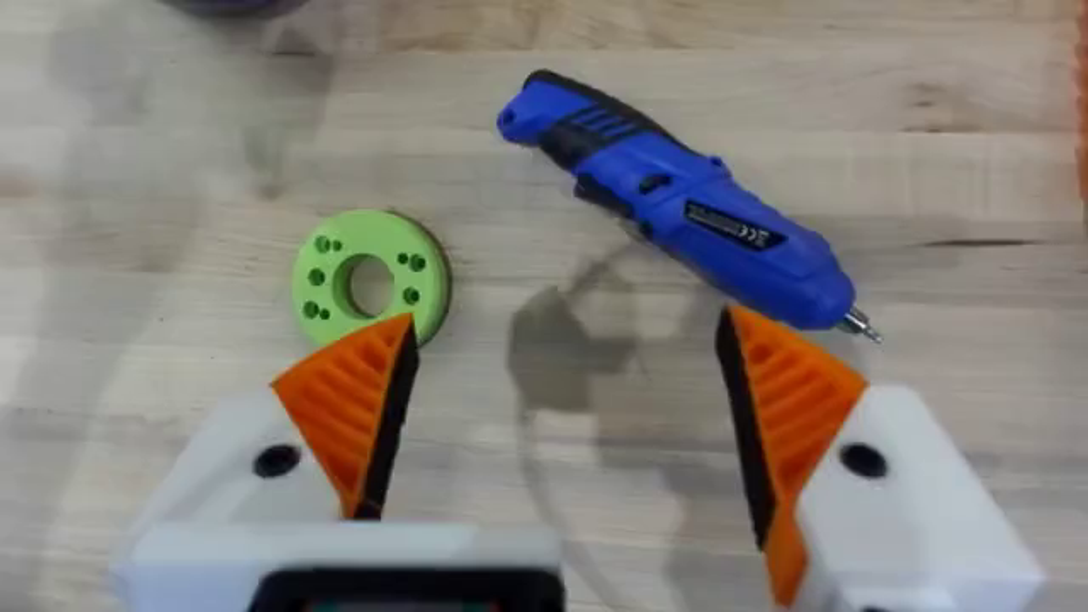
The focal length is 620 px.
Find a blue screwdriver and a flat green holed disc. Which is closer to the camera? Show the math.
Blue screwdriver: pixel (680, 192), depth ~ 31.0 cm
Flat green holed disc: pixel (371, 279), depth ~ 37.4 cm
Comparison: 31.0 < 37.4
Closer: blue screwdriver
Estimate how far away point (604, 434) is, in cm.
36.1
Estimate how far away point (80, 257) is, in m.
0.40
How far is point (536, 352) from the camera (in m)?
0.36
